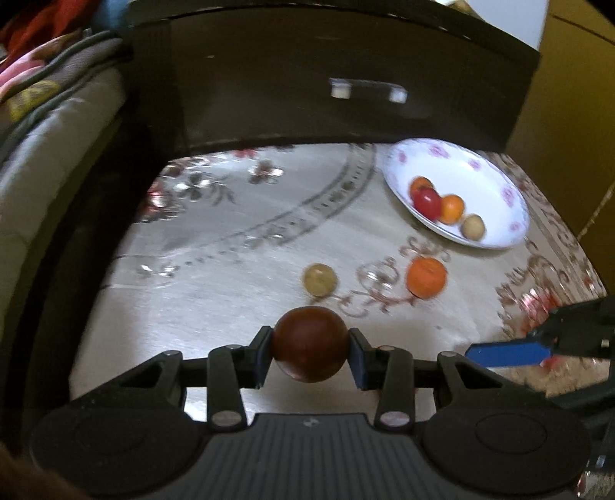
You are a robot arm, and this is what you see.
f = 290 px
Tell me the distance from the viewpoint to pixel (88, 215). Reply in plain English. Estimated at 8.1 inches.
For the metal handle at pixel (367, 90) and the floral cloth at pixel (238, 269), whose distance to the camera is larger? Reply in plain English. It's the metal handle.
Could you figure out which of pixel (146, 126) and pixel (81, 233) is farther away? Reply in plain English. My answer is pixel (146, 126).
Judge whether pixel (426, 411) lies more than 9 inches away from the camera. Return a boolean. False
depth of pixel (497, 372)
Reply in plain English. Around 7.3 inches.
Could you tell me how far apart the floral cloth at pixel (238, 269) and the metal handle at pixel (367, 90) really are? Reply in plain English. That's roughly 9.7 inches.
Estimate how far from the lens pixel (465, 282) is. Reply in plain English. It's 9.5 inches away.
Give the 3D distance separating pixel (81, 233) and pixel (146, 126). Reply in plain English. The distance is about 6.9 inches.
